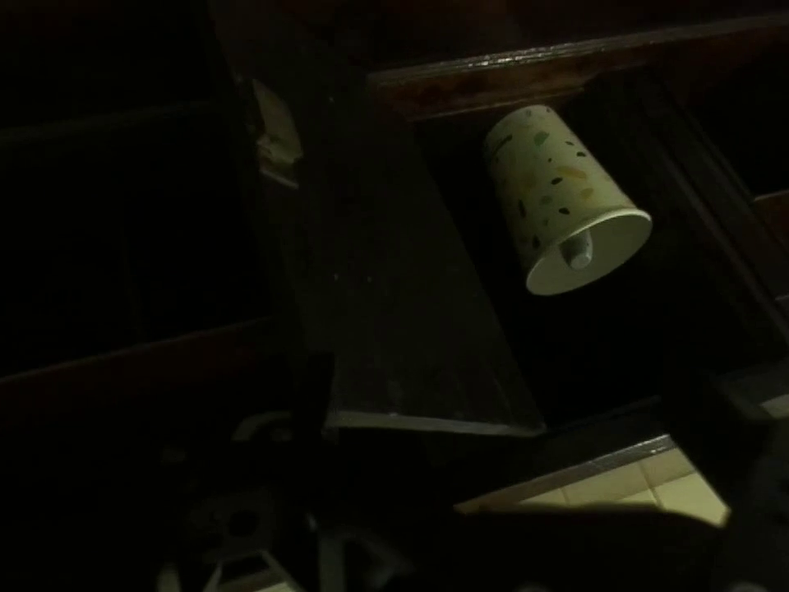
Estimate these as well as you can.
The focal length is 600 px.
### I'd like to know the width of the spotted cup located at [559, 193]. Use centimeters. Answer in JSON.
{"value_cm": 7.2}

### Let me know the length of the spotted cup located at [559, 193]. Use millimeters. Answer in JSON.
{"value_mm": 129}

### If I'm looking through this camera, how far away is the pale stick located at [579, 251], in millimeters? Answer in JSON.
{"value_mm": 359}

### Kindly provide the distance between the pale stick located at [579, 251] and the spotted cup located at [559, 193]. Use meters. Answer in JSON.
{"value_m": 0.041}

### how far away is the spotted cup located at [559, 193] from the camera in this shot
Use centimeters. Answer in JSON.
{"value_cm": 37.5}

